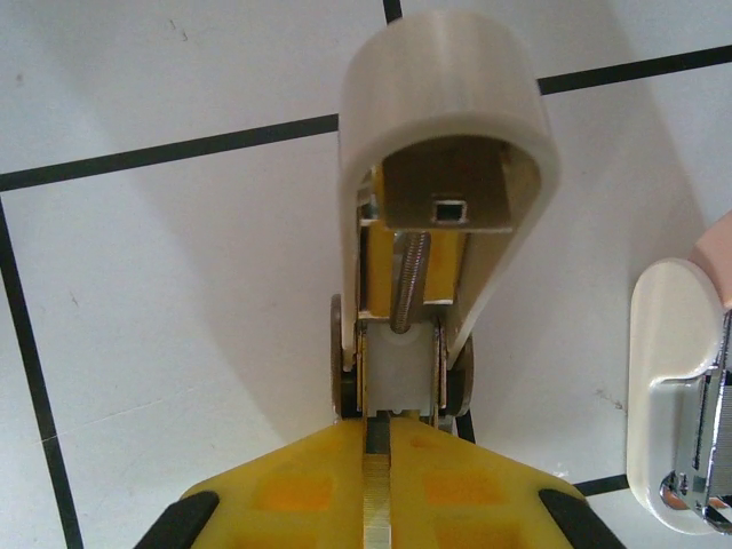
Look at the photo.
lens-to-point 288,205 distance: 10.7 centimeters.
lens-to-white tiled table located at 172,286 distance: 10.7 centimeters.
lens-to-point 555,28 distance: 10.6 centimeters.
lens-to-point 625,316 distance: 11.1 centimeters.
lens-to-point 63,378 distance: 10.7 centimeters.
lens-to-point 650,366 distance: 10.3 centimeters.
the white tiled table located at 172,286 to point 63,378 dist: 3.5 centimeters.
